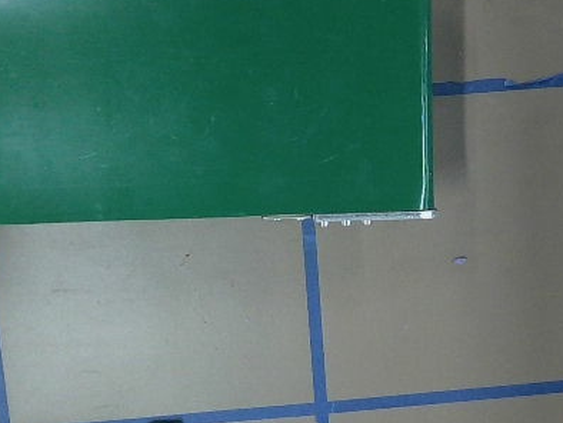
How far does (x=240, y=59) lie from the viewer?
1.364 feet

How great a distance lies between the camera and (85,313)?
518 millimetres

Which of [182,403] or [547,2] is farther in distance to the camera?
[182,403]

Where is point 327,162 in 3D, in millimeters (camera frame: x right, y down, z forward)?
(30, -32, 423)

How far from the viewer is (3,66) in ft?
1.39

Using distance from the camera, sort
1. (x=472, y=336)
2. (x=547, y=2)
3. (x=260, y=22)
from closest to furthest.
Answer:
(x=260, y=22), (x=547, y=2), (x=472, y=336)

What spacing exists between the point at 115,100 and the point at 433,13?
233mm

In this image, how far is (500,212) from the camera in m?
0.49

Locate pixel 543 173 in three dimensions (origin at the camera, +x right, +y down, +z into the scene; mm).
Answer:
(198, -28, 485)

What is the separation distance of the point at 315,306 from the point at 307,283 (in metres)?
0.02

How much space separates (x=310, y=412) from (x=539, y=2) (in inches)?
14.04

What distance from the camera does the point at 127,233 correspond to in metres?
0.51

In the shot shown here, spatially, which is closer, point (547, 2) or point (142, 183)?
point (142, 183)

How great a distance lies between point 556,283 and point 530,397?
94 mm

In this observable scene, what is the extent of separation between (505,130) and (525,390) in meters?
0.21

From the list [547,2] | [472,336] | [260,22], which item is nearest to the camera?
[260,22]

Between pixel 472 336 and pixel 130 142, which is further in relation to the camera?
pixel 472 336

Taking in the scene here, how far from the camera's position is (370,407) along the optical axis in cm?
52.1

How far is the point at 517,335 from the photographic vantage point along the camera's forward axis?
1.660 ft

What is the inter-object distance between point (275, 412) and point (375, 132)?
0.24m

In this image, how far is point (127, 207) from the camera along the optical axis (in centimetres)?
43.4

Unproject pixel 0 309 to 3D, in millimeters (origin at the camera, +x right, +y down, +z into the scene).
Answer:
(-210, 73, 521)

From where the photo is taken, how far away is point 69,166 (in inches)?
17.02
